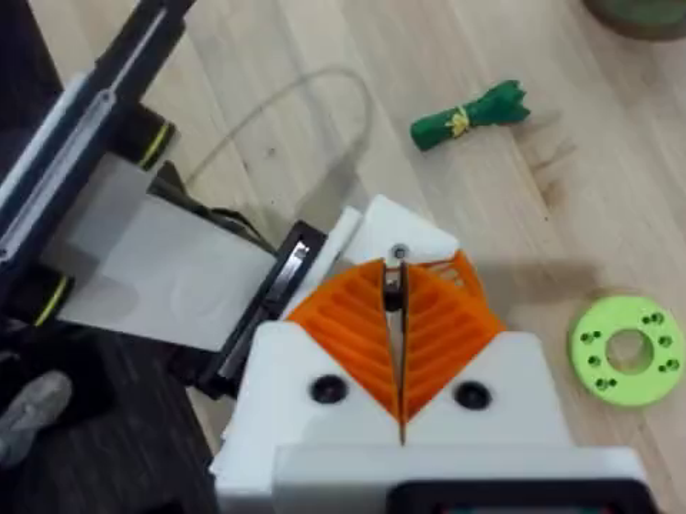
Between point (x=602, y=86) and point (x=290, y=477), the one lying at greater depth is point (x=602, y=86).
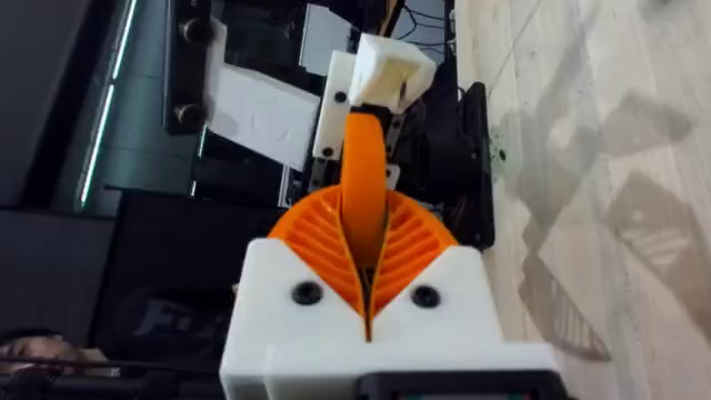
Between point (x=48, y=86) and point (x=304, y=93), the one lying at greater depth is point (x=48, y=86).
